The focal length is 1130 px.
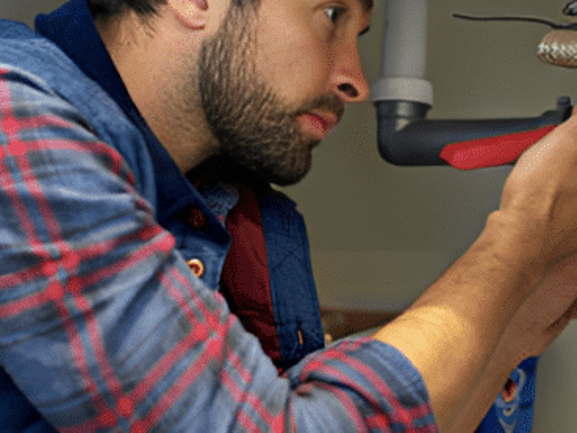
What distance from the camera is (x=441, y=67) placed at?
1384mm

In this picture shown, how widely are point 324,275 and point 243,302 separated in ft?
1.13

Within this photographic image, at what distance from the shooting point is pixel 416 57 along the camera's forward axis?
1255mm

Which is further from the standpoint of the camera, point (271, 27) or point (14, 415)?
point (271, 27)

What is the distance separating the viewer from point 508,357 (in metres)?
1.04

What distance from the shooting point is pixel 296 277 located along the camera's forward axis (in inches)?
46.3

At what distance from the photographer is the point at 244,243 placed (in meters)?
1.18

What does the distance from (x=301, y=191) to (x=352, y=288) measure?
0.48 ft

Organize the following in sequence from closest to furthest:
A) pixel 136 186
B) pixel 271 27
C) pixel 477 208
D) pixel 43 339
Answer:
1. pixel 43 339
2. pixel 136 186
3. pixel 271 27
4. pixel 477 208

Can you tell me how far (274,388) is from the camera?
78cm

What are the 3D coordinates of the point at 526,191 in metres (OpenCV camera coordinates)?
(0.20, -0.02, 0.92)

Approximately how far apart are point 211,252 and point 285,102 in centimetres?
17

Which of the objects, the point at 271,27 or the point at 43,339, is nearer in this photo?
the point at 43,339

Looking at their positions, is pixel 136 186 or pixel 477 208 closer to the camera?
pixel 136 186

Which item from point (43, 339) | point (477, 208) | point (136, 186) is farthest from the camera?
point (477, 208)

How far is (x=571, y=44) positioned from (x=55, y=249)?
53 cm

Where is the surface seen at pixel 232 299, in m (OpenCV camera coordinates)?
(-0.06, 0.08, 1.17)

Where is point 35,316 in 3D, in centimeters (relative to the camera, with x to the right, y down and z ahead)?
(-16, 6, 72)

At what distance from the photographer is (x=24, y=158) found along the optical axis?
2.42 ft

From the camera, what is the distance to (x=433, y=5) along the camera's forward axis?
137 cm

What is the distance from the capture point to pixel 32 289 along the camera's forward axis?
0.72 metres

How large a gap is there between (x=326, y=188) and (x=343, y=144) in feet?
0.21

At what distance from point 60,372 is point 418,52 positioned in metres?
0.66
